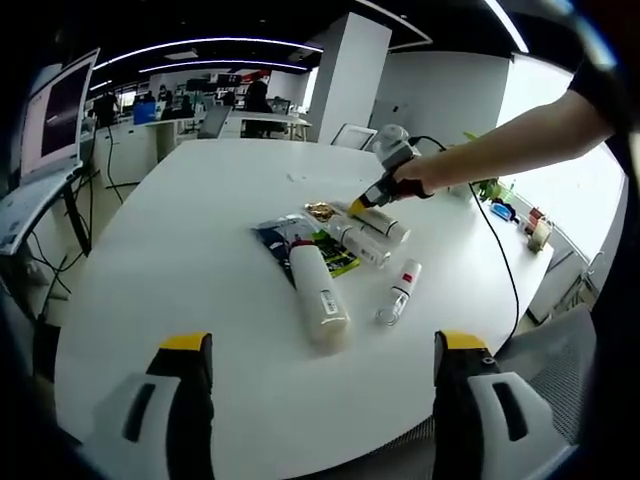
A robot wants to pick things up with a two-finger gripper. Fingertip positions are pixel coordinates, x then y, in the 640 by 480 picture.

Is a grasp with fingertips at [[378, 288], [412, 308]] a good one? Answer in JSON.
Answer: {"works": true}

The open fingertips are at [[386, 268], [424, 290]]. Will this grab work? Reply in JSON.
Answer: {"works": true}

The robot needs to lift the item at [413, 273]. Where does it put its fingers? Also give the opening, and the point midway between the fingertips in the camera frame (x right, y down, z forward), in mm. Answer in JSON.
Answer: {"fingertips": [[384, 284], [413, 301]], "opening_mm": 50, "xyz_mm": [108, 77, 286]}

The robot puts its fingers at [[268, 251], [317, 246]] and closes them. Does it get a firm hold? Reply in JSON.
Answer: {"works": false, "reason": "slips"}

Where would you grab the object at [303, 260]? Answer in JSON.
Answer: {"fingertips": [[276, 294], [343, 286]]}

